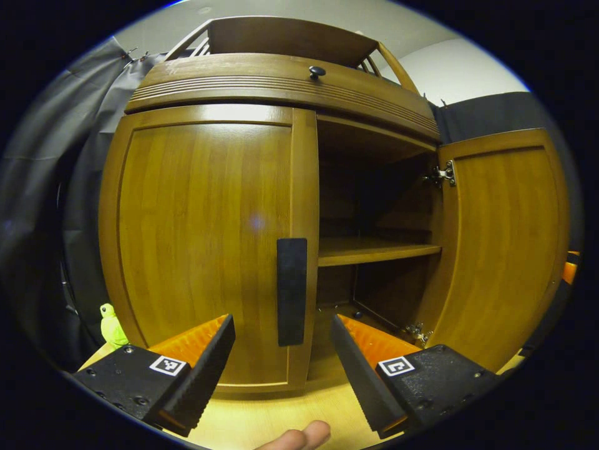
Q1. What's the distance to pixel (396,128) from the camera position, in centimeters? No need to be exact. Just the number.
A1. 27

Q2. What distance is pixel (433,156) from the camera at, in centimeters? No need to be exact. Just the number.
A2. 32

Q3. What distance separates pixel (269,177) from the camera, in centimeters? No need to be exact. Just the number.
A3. 21

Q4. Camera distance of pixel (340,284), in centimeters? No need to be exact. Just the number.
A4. 67

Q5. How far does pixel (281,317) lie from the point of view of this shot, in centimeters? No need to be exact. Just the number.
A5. 19

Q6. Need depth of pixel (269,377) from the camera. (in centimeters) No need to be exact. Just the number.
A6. 22

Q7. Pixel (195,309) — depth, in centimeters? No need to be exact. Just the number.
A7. 19

